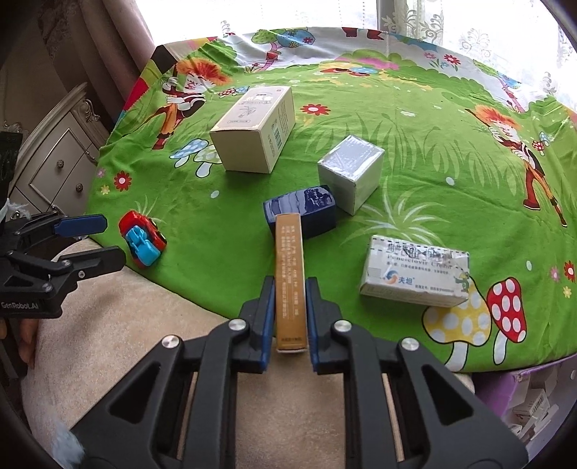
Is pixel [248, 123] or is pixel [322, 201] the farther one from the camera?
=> pixel [248, 123]
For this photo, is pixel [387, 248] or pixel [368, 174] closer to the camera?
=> pixel [387, 248]
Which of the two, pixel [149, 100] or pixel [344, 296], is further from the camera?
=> pixel [149, 100]
